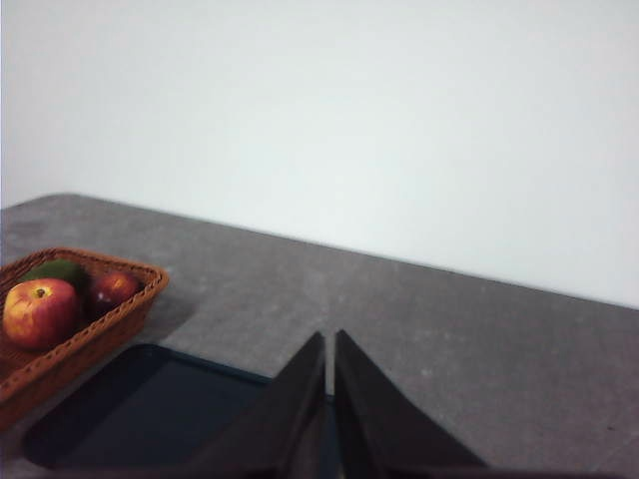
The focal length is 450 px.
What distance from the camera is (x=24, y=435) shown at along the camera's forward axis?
0.39 meters

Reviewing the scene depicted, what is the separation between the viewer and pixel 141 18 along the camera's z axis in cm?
75.6

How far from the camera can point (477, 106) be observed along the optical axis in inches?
25.17

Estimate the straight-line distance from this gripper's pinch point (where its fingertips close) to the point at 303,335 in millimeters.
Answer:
445

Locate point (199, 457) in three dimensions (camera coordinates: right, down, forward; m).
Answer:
(-0.020, 0.034, 0.070)

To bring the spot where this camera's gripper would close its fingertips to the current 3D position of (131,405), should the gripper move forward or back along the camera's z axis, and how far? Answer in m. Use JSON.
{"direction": "forward", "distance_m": 0.312}

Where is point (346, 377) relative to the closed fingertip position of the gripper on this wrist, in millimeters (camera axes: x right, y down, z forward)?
(3, 0, -28)

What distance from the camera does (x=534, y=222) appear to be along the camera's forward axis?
2.208 feet

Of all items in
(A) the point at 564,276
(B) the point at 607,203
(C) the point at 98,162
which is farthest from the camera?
(C) the point at 98,162

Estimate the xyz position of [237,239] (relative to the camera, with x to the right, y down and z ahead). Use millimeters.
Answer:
(-163, 2, 811)

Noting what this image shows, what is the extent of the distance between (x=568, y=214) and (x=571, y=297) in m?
0.13

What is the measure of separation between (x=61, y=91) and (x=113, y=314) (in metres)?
0.61

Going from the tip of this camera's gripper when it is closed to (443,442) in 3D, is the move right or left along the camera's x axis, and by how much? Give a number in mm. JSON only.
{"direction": "right", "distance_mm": 18}

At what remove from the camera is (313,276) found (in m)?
0.70

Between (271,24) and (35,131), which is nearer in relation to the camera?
(271,24)

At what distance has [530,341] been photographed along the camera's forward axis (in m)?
0.58

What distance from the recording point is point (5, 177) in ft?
3.29

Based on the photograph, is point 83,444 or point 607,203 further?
point 607,203

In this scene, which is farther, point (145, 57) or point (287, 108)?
point (145, 57)

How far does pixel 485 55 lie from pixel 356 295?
0.38 meters

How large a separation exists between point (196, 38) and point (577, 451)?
0.76 metres

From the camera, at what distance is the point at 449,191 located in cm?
69.7

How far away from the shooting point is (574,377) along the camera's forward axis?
518 millimetres

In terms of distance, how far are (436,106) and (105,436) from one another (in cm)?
57.3

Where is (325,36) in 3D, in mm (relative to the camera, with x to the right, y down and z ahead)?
(-2, -300, 671)

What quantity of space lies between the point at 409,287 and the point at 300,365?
1.978 feet

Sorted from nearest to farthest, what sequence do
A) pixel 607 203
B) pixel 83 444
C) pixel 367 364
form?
1. pixel 367 364
2. pixel 83 444
3. pixel 607 203
